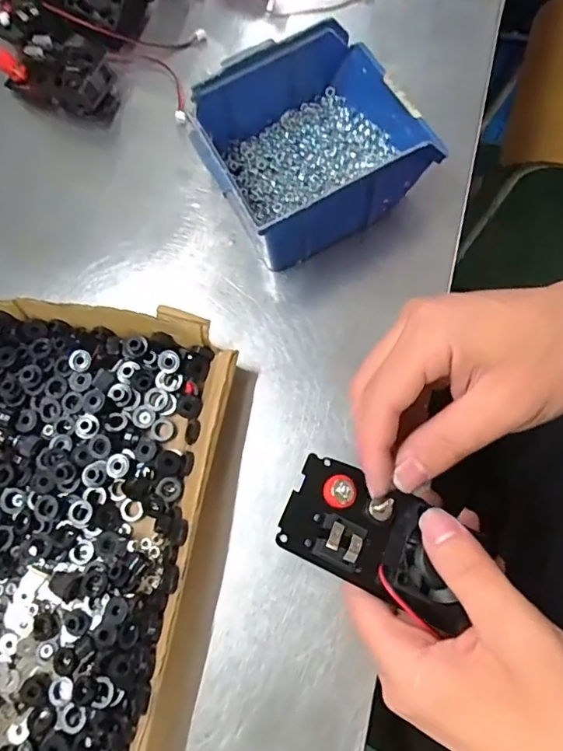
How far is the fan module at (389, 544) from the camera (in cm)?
23.4
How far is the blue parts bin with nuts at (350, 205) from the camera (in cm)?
34.8
